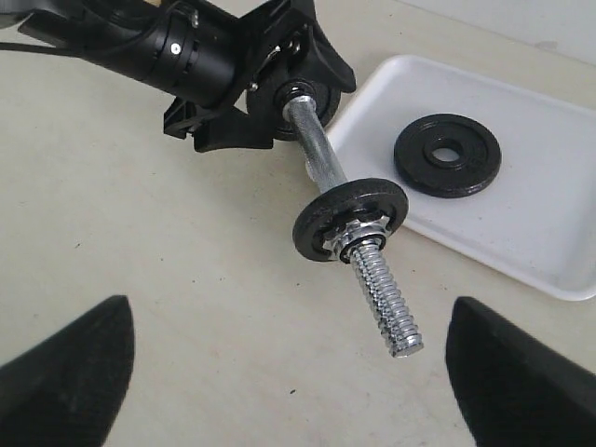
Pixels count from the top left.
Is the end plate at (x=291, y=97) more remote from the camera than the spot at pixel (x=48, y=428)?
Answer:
Yes.
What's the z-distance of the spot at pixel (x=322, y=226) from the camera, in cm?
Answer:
31.9 cm.
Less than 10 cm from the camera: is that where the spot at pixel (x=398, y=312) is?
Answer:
No.
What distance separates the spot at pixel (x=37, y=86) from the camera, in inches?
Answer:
22.8 in.
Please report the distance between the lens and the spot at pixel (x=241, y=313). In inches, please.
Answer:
14.9 in.
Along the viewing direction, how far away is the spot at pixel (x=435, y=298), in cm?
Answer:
36.6 cm.
